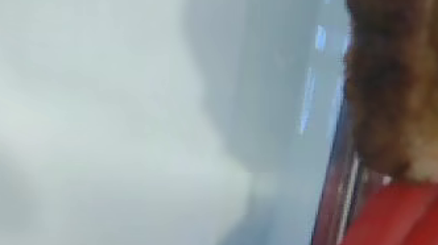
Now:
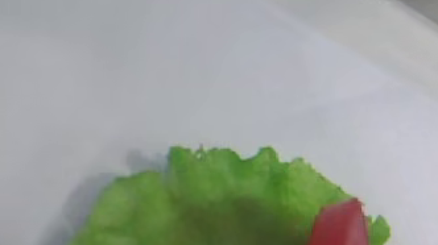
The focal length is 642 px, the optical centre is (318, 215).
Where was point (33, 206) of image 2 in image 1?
out of view
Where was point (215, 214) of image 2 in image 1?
out of view
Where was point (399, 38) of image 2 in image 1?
out of view
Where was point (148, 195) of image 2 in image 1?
out of view
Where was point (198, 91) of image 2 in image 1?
out of view
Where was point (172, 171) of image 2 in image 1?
out of view
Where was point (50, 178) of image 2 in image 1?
out of view
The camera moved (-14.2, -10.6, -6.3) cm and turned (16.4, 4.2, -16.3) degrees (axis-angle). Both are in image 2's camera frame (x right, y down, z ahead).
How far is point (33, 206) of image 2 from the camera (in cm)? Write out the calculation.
In image 1: out of view, so can't triangulate
Estimated depth ≈ 19.9 cm
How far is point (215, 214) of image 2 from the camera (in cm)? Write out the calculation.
In image 1: out of view, so can't triangulate
Estimated depth ≈ 18.6 cm
